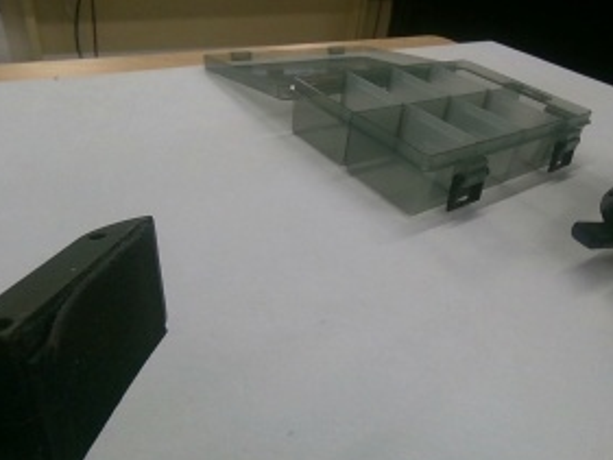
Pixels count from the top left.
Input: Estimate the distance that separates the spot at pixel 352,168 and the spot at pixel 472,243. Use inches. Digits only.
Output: 3.6
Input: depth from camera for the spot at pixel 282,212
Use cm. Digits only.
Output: 26.9
